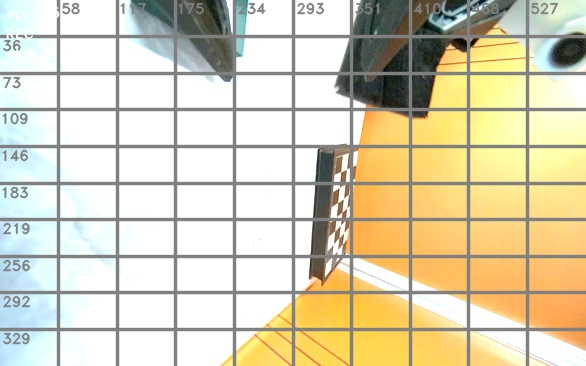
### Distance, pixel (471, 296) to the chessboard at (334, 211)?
~0.461 m

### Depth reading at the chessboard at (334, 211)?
~0.484 m

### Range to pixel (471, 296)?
~0.565 m

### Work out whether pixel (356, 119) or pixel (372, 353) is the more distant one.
pixel (356, 119)

